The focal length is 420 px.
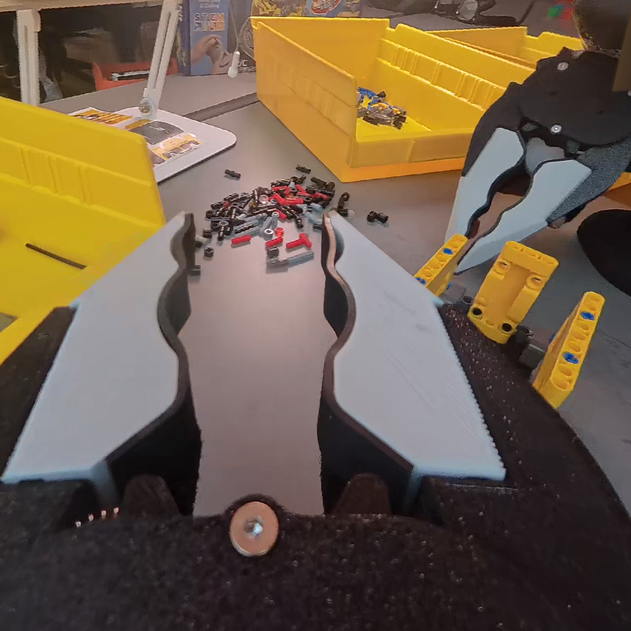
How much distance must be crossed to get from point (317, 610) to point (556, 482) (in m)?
0.04

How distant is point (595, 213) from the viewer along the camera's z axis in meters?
0.41

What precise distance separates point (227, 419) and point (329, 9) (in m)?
0.72

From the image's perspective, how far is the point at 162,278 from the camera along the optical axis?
0.10 m

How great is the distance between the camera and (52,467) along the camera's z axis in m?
0.06

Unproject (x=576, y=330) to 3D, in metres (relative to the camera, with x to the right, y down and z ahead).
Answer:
(0.106, 0.004, 0.194)

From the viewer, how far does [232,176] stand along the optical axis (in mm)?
397

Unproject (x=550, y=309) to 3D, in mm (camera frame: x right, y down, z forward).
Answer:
(160, -9, 321)

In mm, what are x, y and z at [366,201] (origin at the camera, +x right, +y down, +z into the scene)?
(45, -110, 397)

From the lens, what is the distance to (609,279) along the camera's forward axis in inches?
13.94

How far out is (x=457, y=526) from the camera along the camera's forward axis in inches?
2.49

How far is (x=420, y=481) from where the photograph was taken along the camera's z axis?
0.07m

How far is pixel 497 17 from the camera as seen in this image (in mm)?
885

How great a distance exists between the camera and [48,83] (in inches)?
72.08
